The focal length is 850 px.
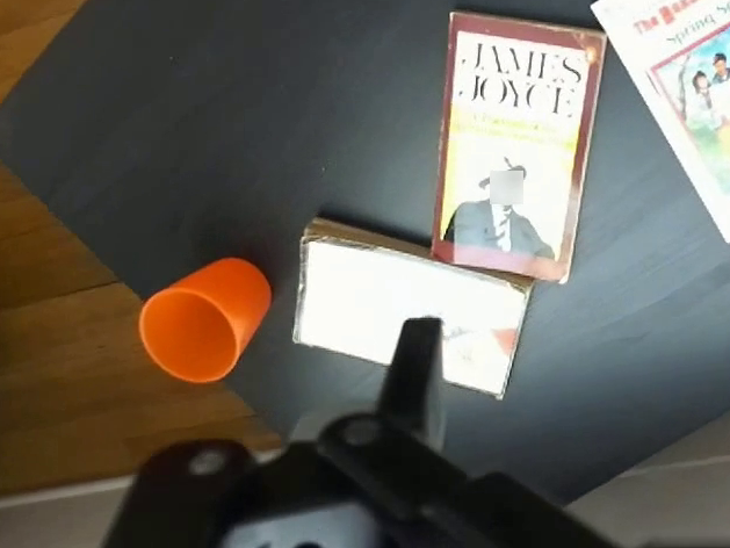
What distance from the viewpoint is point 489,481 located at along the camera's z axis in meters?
0.096

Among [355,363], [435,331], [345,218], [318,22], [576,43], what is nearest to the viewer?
[435,331]

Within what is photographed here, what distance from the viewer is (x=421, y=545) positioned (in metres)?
0.093

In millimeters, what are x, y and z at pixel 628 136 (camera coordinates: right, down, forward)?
(183, -97, 574)

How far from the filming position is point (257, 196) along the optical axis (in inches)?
27.02

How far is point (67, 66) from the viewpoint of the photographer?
27.11 inches

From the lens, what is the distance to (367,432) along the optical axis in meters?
0.116

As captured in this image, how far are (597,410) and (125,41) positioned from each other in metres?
0.458

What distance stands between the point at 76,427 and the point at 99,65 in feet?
3.114

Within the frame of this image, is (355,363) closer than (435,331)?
No

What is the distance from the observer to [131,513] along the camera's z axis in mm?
103

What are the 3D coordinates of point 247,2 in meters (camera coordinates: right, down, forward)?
(-0.080, -0.192, 0.622)

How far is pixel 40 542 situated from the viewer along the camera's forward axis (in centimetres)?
141.0

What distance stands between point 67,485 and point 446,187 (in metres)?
1.158

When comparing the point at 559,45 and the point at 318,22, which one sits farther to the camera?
the point at 318,22

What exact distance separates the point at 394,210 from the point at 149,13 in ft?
0.738

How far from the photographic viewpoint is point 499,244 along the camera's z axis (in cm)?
63.8

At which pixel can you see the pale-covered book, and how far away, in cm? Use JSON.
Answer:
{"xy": [359, 293], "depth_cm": 67.1}
